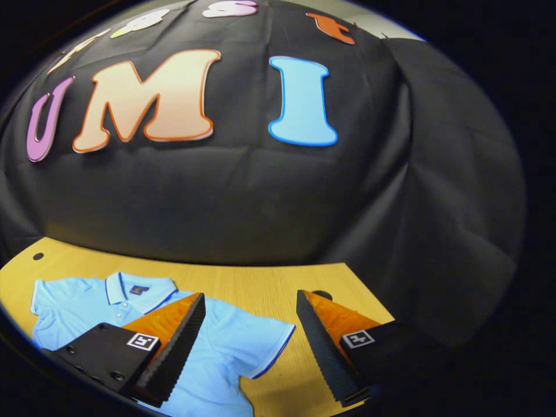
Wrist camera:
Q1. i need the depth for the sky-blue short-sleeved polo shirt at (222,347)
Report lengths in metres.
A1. That's 0.202 m.

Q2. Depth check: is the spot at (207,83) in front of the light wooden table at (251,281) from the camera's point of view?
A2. yes

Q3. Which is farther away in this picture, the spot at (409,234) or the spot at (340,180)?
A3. Looks like the spot at (409,234).

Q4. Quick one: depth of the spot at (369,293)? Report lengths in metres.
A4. I'd estimate 0.368 m.

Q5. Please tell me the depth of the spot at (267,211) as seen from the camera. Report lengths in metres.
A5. The camera is 0.421 m from the spot at (267,211).

